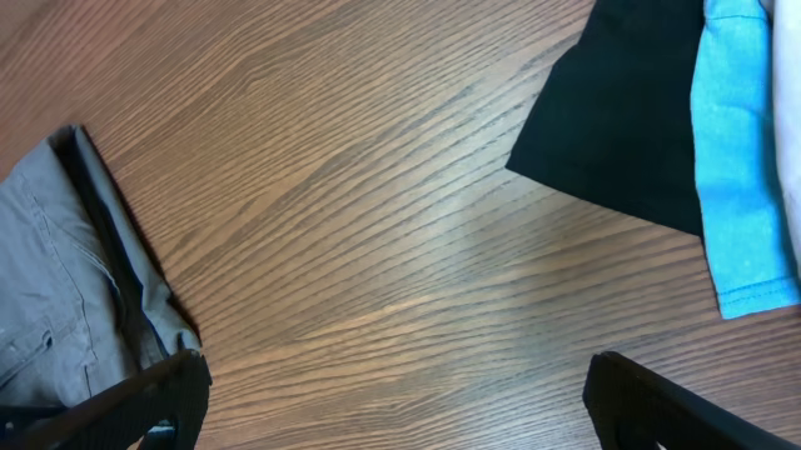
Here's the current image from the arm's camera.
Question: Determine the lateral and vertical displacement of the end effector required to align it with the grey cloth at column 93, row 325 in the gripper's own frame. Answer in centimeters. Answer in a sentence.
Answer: The in-plane displacement from the gripper axis to the grey cloth at column 93, row 325 amounts to 30.6 cm left and 19.0 cm down.

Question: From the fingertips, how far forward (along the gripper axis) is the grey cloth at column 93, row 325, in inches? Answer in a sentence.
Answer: In the pointing direction, the distance still to close between the jaws and the grey cloth at column 93, row 325 is 9.8 in.

